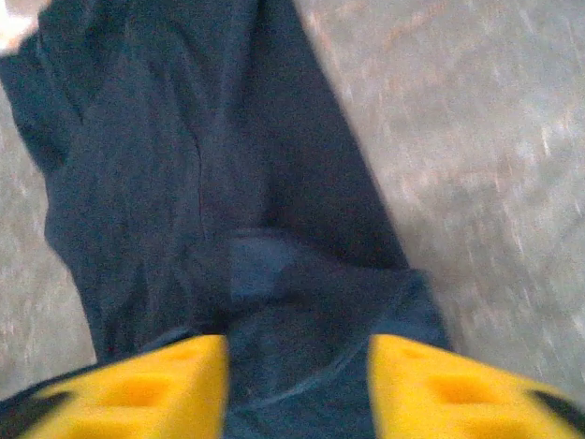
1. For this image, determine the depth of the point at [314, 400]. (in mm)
~206 millimetres
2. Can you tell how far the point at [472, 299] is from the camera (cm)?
~18 centimetres
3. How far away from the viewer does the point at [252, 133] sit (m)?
~0.22 metres
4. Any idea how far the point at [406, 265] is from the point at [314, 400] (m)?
~0.09 metres
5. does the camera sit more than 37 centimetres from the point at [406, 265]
no
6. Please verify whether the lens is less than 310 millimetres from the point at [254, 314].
yes
